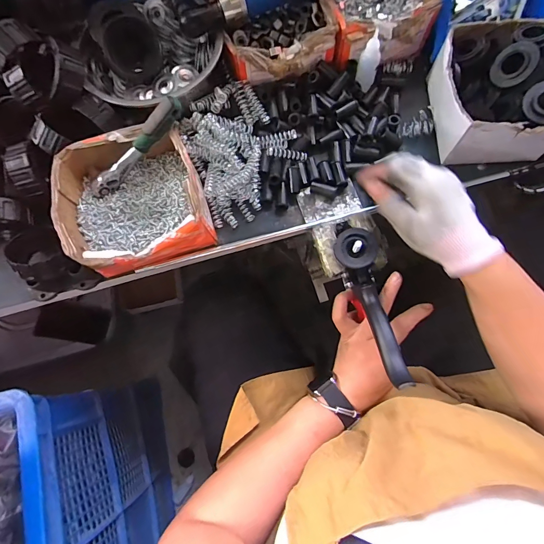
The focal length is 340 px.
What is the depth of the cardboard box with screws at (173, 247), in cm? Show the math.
Opposite edges: (52, 223), (199, 178)
Physical size across the line of sight ≈ 18.1 cm
Size in pixels = √((199 − 52)² + (223 − 178)²) = 154 px
Distance = focal length × physical size ÷ size in pixels = 340 × 18.1 ÷ 154 = 40.0 cm
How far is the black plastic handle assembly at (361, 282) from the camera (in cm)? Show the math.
Opposite edges: (354, 227), (396, 388)
Physical size across the line of sight ≈ 17.9 cm
Size in pixels = √((396 − 354)² + (388 − 227)²) = 166 px
Distance = focal length × physical size ÷ size in pixels = 340 × 17.9 ÷ 166 = 36.7 cm
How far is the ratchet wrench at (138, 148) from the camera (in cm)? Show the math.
Opposite edges: (179, 100), (97, 197)
Physical size across the line of sight ≈ 14.8 cm
Size in pixels = √((179 − 97)² + (197 − 100)²) = 127 px
Distance = focal length × physical size ÷ size in pixels = 340 × 14.8 ÷ 127 = 39.6 cm
